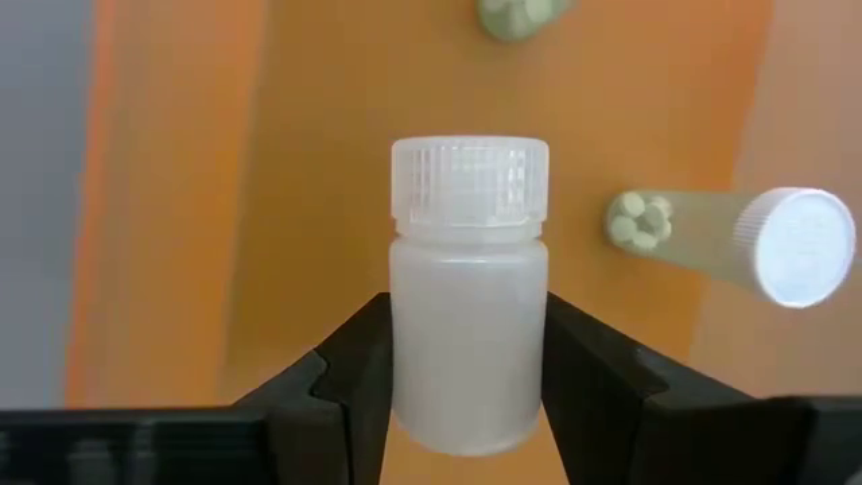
Q: What are the coordinates, in cm, of the bottle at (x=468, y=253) in a camera-centered frame with axes x right, y down, z forward?
A: (0.7, 0.3, 8.3)
